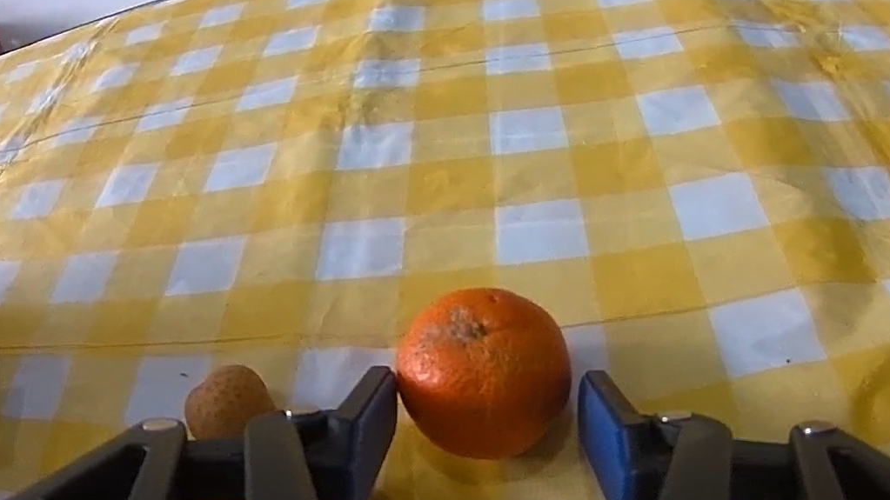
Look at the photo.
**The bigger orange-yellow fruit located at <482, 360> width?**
0.038 m

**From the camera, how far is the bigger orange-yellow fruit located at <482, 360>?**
0.134 m

